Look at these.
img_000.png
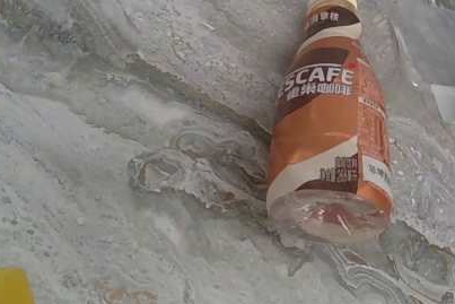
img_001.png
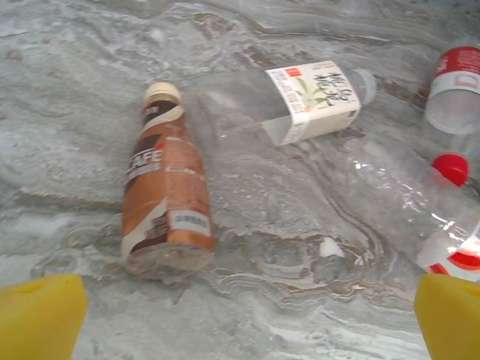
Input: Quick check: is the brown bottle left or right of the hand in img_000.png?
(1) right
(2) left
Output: (1) right
